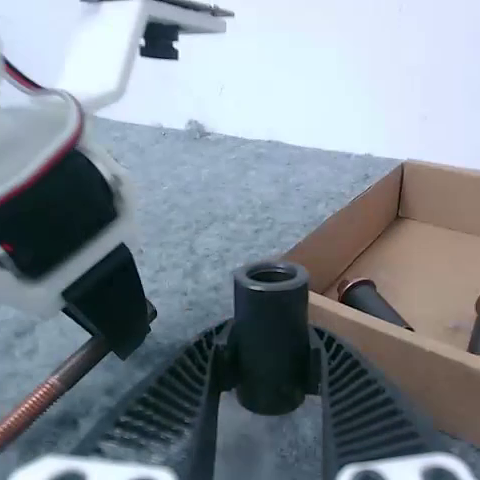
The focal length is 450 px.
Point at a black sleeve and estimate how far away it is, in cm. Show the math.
Pixel: (270, 326)
Opposite edges: (268, 261), (268, 415)
Size in pixels = 415 - 261 = 154 px
Actual size ≈ 3.9 cm
Distance = focal length · actual size / size in pixels = 450 · 3.9 / 154 = 11.4 cm
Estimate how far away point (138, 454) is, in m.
0.076
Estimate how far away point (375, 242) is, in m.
0.281
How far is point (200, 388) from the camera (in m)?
0.094
